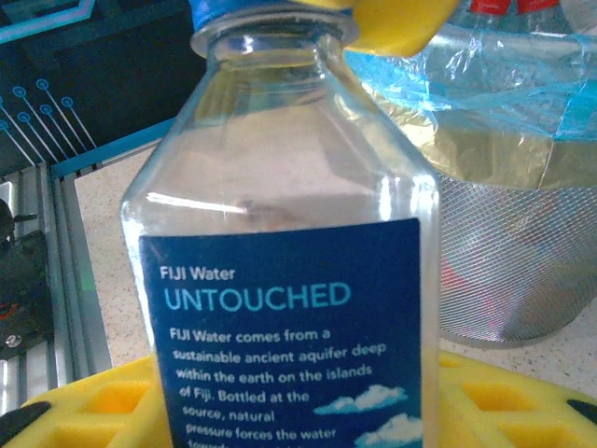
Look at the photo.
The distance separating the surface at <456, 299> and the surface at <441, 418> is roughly twenty-four centimetres.
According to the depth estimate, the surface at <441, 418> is seven centimetres from the camera.
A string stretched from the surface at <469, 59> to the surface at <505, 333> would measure twenty-five centimetres.
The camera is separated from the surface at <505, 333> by thirty-one centimetres.
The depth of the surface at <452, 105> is sixteen centimetres.
